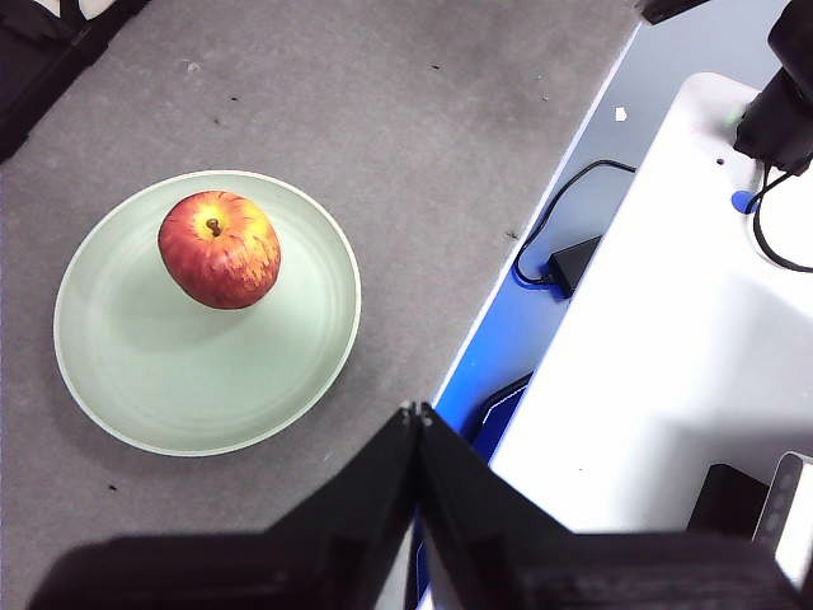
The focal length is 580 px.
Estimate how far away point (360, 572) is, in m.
0.071
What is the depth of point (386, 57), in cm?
48.9
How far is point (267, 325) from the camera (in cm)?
40.2
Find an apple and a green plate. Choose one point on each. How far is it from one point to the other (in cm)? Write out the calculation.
Apple: pixel (219, 244), depth ≈ 34.3 cm
Green plate: pixel (182, 378), depth ≈ 38.9 cm
Difference in the image plane ≈ 9.4 cm
Depth difference = 38.9 - 34.3 = 4.6 cm
Total distance = √(difference in the image plane² + depth difference²) = √(9.4² + 4.6²) = 10.5 cm
